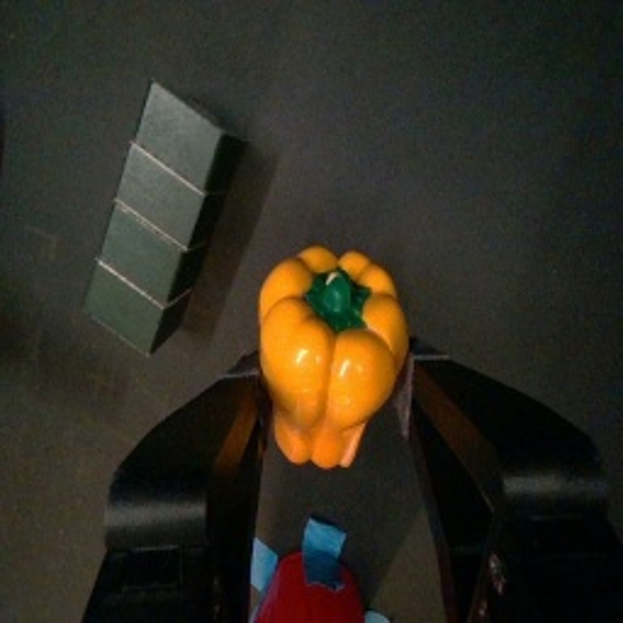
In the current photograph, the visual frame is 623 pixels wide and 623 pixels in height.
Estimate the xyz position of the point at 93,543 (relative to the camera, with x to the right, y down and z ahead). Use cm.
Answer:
(-13.8, 11.0, 23.7)

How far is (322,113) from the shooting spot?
18.0 cm

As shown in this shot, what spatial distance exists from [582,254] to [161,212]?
0.195 m

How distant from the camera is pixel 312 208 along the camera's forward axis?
18.8 centimetres

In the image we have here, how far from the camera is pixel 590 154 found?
17.5 cm

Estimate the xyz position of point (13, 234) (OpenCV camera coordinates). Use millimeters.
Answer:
(-162, -30, 204)

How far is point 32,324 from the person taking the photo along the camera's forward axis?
0.213 m

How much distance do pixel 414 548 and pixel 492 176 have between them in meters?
0.160

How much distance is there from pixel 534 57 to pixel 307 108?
10.3 centimetres

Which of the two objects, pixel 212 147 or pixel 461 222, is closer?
pixel 212 147

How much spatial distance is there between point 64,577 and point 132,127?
217 millimetres

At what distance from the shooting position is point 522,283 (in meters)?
0.187

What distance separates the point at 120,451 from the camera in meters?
0.223

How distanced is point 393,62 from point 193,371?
0.505 ft

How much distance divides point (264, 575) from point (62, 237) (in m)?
0.185

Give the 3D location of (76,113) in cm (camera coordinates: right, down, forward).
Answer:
(-11.9, -7.4, 18.9)

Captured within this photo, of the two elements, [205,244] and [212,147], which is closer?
[212,147]

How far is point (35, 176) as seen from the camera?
0.197 metres

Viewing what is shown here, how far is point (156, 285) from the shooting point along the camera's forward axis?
16.5 cm

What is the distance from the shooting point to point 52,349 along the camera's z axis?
0.704 feet

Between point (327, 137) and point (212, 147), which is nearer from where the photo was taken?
point (212, 147)
